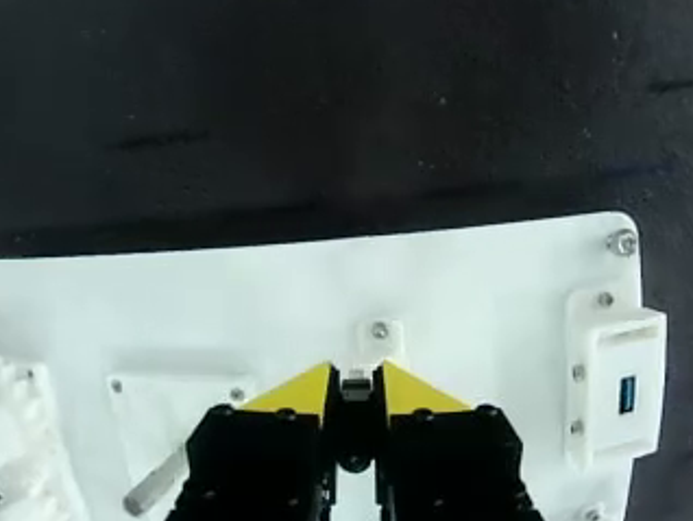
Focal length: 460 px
Checking: how far is point (266,349) from my camera right now? Use centimeters. Leave out the unit.
15.5
Checking: how far is point (574,391) from my camera right now? Use centimeters. Leave out the unit.
13.4
Checking: how far is point (572,277) from my camera right now? Use centimeters. Leave out the unit.
14.2
Checking: how far is point (323,144) from my camera right now? Use centimeters. Leave out the unit.
15.5
